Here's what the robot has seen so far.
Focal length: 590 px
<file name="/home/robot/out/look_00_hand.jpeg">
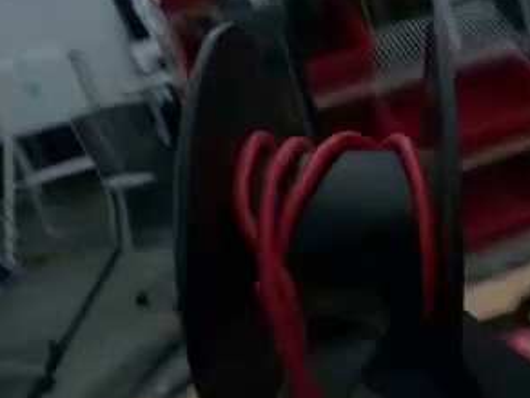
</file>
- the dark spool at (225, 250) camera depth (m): 0.11
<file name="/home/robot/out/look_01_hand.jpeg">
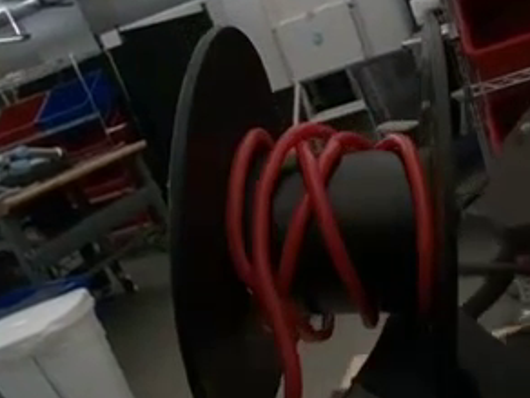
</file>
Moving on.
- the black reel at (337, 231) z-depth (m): 0.11
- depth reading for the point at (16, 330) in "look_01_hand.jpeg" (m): 2.45
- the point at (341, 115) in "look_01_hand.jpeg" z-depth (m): 5.14
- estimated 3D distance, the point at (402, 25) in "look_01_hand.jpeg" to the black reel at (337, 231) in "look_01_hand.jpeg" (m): 4.91
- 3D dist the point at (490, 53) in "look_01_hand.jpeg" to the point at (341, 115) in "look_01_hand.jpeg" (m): 3.54
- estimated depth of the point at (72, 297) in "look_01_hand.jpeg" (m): 2.54
